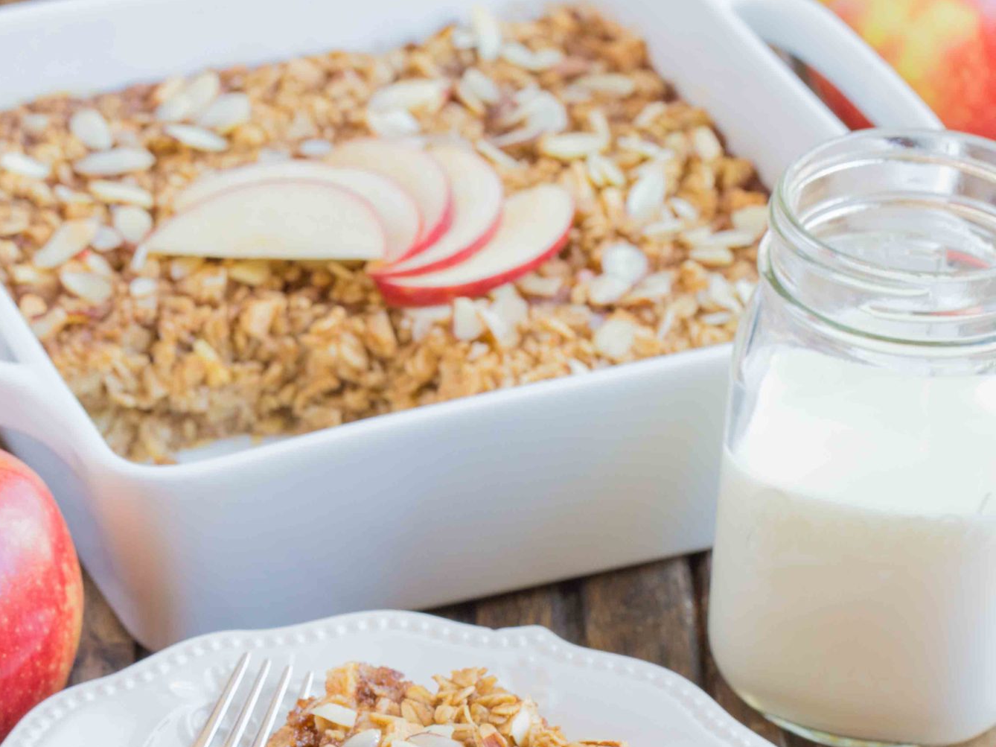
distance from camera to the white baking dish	70.9 cm
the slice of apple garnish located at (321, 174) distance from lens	79.0 cm
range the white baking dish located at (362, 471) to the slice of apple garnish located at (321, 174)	12.2 cm
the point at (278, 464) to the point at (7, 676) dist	8.5 cm
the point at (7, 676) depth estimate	69.1 cm
